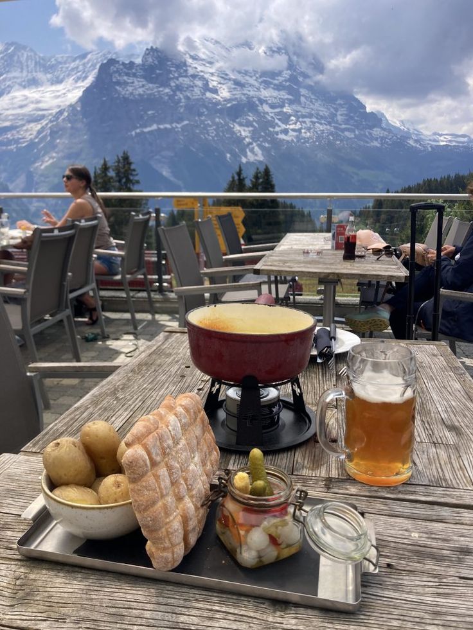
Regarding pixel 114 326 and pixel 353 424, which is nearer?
pixel 353 424

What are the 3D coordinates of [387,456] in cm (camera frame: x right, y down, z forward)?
(27, 25, 90)

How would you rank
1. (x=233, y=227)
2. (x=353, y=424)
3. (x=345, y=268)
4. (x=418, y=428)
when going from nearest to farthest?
(x=353, y=424) < (x=418, y=428) < (x=345, y=268) < (x=233, y=227)

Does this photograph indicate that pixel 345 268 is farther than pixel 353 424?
Yes

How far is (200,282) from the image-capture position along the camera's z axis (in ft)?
12.3

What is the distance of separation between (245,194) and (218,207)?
0.39 m

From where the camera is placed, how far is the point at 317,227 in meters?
5.90

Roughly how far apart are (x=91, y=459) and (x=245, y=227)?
541 cm

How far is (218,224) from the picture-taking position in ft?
17.4

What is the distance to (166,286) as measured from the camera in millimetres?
6527

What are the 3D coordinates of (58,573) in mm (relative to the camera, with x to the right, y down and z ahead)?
(-240, 349, 685)

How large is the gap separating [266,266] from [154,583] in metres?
2.87

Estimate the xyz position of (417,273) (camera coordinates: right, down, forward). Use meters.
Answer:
(1.45, -0.33, 4.05)

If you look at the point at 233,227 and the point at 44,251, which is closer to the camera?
the point at 44,251

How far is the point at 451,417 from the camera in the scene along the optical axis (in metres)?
1.18

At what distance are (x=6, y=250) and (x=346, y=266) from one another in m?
3.58

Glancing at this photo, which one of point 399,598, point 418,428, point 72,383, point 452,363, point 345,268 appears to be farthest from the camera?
point 72,383

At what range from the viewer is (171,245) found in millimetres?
3475

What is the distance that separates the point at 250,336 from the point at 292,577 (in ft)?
1.37

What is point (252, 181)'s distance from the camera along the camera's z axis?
10711 mm

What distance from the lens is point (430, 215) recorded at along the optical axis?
5.34 m

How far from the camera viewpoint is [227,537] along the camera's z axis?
2.29 feet

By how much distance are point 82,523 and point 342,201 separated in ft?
18.9
